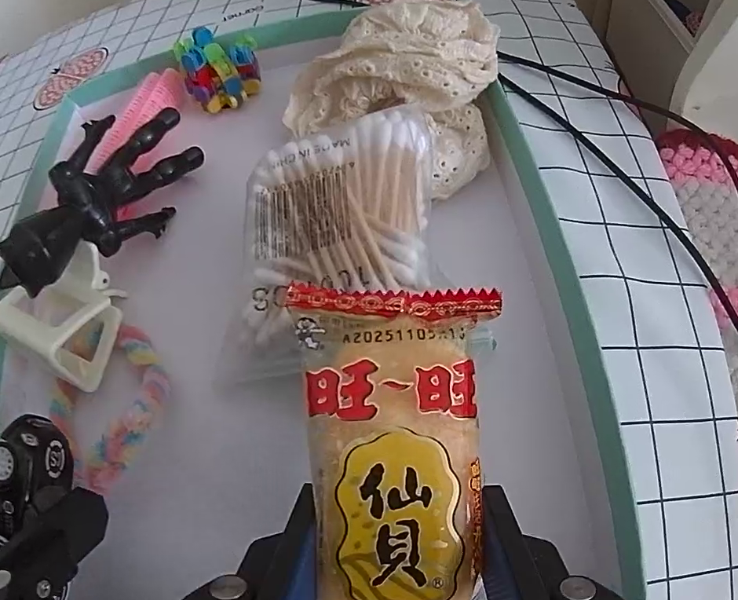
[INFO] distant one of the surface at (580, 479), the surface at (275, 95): surface at (275, 95)
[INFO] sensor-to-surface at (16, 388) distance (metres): 0.172
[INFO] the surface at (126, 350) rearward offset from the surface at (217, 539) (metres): 0.028
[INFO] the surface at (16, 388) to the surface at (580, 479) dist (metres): 0.234
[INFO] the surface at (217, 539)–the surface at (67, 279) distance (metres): 0.114
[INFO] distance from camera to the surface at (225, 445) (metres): 0.159
